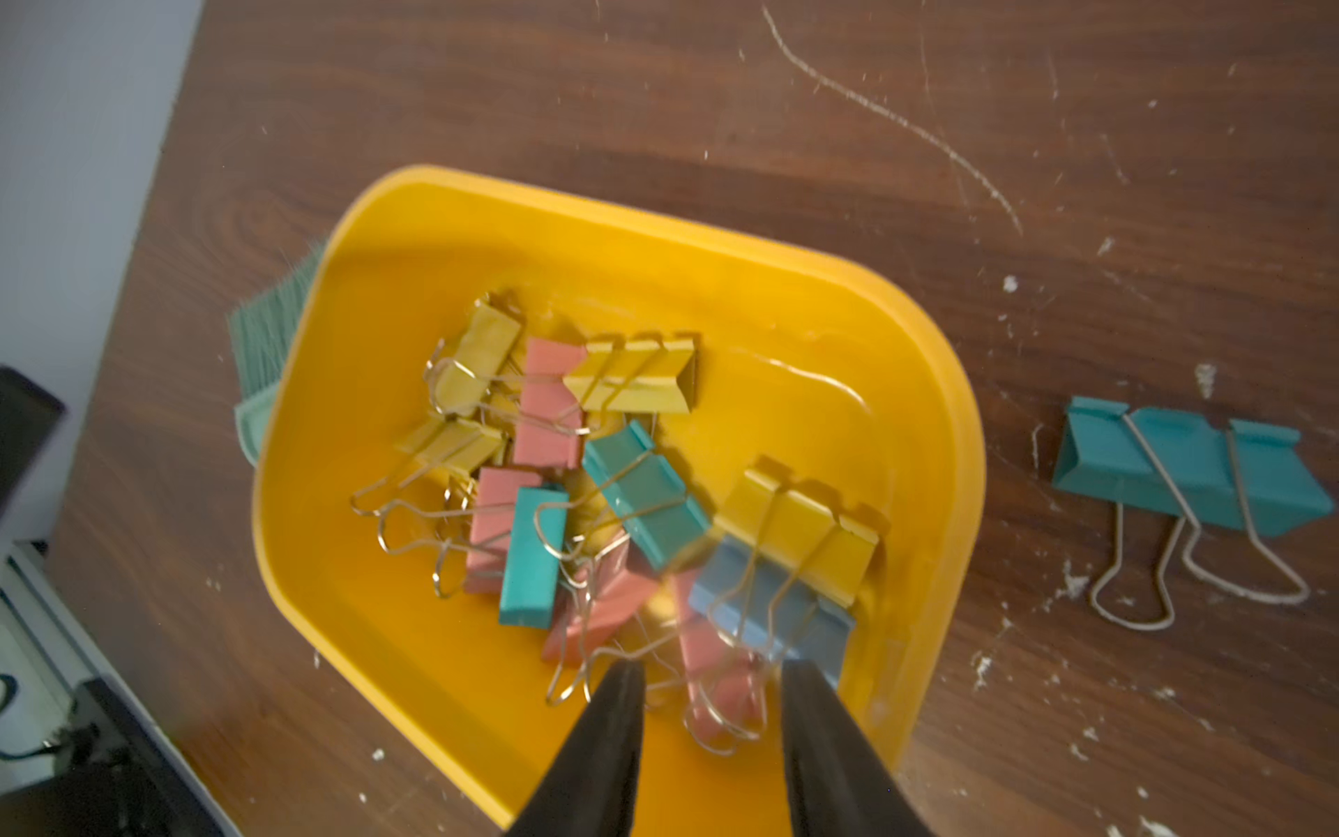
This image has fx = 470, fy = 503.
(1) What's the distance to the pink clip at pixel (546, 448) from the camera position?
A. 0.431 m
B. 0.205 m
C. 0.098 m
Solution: B
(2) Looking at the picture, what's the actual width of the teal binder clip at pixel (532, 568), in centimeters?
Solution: 2.0 cm
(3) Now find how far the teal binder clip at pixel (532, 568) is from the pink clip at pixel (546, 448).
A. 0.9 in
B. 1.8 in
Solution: B
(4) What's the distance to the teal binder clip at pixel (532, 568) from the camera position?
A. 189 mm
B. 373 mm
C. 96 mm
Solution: A
